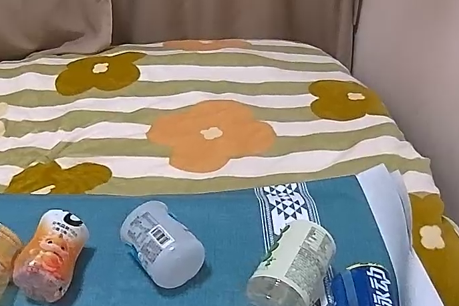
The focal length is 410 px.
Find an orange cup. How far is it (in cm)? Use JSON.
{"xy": [51, 264], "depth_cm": 38.5}
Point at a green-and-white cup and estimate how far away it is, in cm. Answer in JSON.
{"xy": [290, 281], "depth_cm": 35.1}
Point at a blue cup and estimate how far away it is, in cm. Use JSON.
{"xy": [362, 304], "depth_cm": 33.0}
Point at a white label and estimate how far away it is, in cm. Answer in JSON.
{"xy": [162, 240], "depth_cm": 39.4}
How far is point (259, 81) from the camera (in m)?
1.133
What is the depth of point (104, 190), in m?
0.828
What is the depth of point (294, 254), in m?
0.372
